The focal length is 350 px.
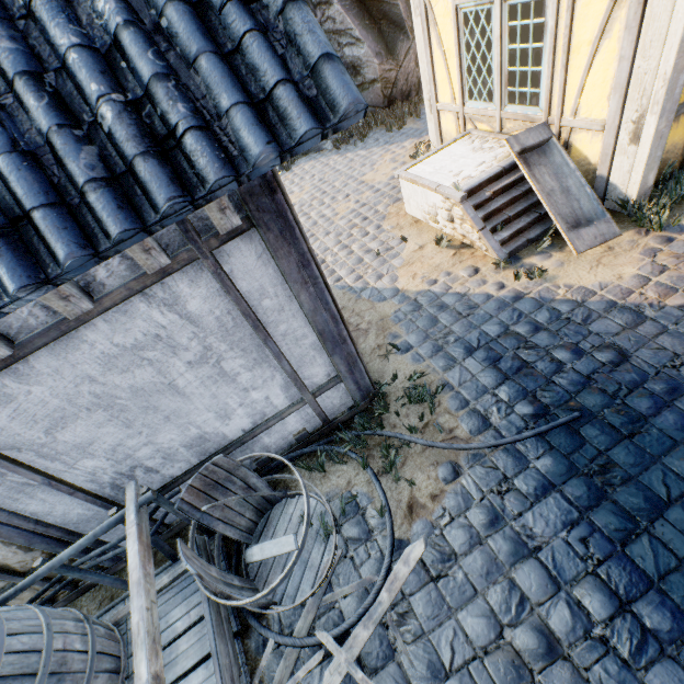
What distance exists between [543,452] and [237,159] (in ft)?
10.7

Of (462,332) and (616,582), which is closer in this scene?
(616,582)

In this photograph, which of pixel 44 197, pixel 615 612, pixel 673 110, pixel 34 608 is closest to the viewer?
pixel 44 197

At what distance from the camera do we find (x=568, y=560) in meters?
2.58

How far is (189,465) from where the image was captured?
3322mm

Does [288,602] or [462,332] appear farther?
[462,332]

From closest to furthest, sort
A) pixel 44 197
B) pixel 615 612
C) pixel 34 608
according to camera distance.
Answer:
pixel 44 197 → pixel 615 612 → pixel 34 608

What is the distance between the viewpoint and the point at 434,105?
259 inches

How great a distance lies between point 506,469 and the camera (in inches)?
122

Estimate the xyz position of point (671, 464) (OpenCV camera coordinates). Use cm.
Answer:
(257, 95, 275)

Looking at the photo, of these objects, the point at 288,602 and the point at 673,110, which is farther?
the point at 673,110

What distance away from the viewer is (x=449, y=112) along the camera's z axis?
6397mm

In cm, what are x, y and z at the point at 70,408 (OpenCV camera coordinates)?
(-192, 47, 249)

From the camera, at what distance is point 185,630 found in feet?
9.86

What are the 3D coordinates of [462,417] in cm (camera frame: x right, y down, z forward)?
(121, 76, 355)

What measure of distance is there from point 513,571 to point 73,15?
3873 millimetres

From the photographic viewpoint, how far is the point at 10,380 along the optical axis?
7.25 ft

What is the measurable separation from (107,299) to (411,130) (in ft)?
29.9

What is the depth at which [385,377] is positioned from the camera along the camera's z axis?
4.18 m

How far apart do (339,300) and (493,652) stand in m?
4.20

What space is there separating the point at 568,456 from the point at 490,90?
5.44 metres

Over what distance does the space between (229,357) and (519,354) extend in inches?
117

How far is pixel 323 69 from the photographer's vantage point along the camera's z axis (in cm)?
127
